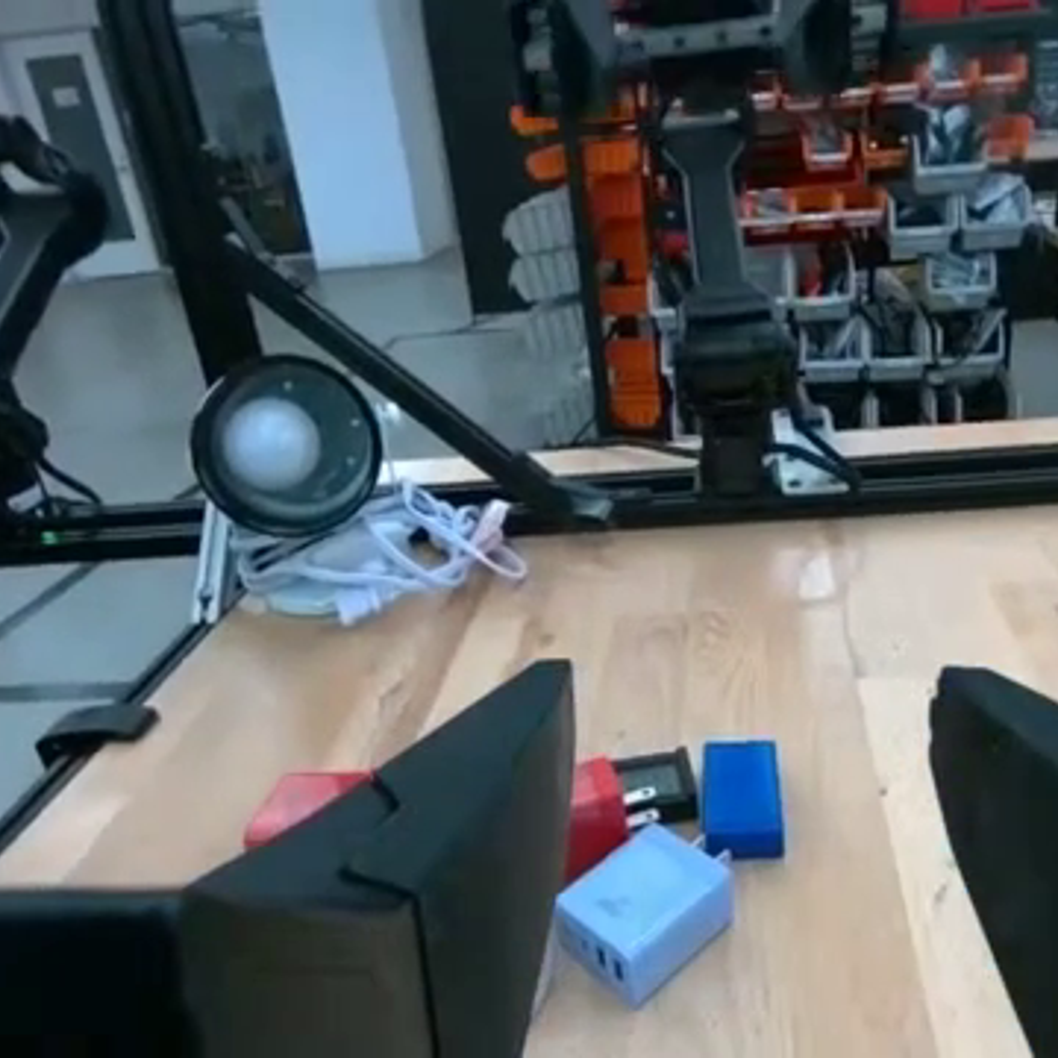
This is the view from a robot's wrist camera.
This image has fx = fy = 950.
Tell me how wide the block at (642, 912) is. (in centimetres)

6.1cm

Say the depth of the block at (642, 912). (in centimetres)

35.1cm

